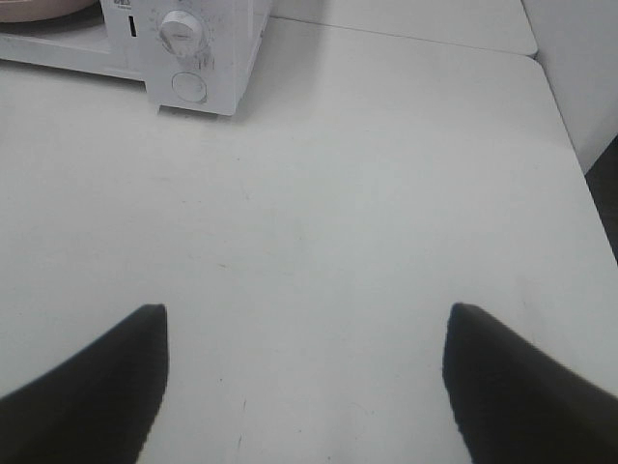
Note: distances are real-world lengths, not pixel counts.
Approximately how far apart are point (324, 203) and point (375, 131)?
5.03 inches

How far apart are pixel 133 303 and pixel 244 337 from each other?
3.69 inches

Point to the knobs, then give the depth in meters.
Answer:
(182, 29), 0.427 meters

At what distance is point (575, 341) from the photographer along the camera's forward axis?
407mm

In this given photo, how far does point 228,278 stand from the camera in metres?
0.41

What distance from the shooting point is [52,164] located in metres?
0.47

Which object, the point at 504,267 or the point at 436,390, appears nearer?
the point at 436,390

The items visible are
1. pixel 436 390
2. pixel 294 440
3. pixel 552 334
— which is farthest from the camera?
pixel 552 334

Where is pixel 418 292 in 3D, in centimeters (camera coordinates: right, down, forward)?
(9.5, 6.8, 42.0)

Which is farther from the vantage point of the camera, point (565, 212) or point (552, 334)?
point (565, 212)

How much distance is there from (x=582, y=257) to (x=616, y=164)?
0.637 feet

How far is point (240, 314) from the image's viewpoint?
389 mm

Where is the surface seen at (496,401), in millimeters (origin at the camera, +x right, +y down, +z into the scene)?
(37, 37, 96)

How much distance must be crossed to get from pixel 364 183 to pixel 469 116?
18.5cm

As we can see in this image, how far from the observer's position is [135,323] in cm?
10.3

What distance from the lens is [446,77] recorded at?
2.080ft

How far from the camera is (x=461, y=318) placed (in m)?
0.11

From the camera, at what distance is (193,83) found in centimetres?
49.0
